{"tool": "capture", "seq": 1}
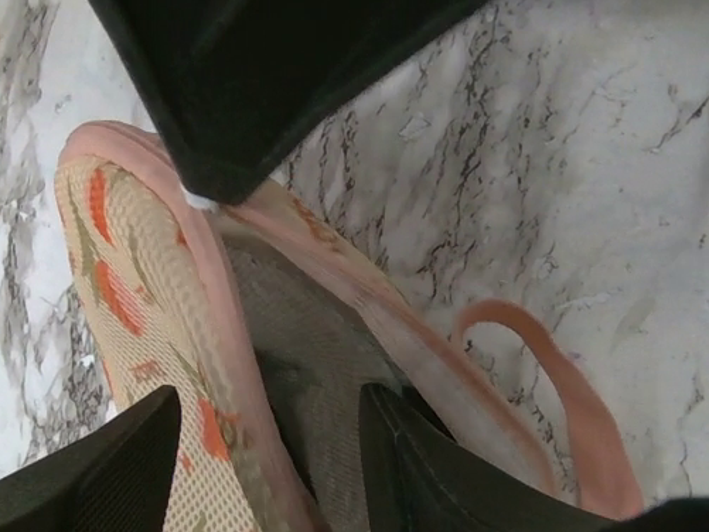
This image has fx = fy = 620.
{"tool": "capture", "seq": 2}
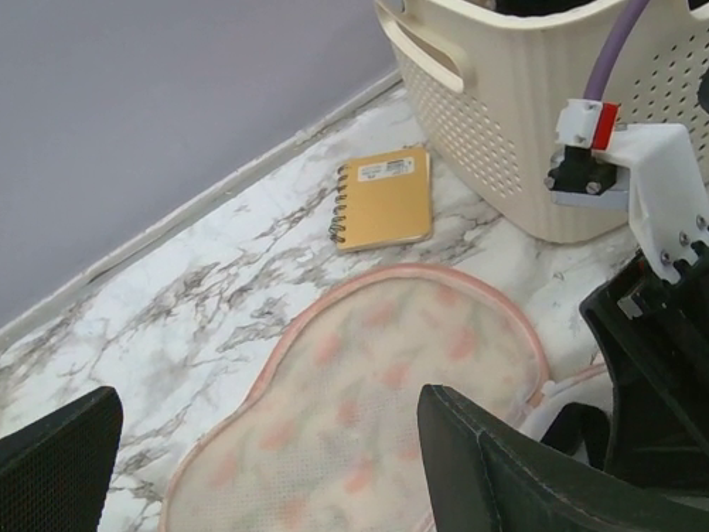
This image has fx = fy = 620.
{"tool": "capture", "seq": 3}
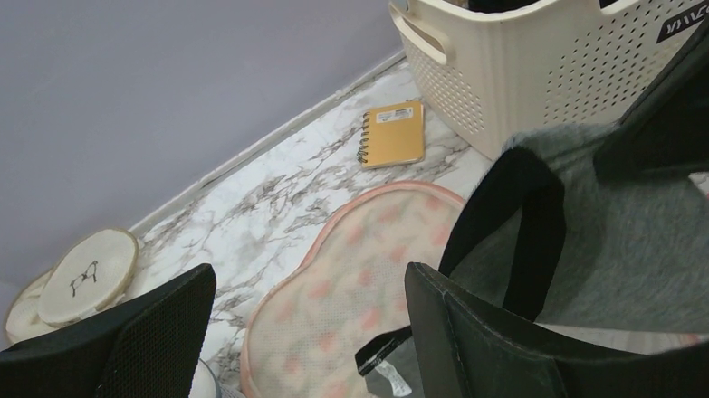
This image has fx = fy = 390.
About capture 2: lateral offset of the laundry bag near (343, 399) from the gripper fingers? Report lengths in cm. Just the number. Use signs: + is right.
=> +4.1
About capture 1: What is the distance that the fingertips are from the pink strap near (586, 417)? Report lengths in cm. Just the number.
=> 11.9
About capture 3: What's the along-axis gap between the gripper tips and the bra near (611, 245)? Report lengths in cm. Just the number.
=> 1.6
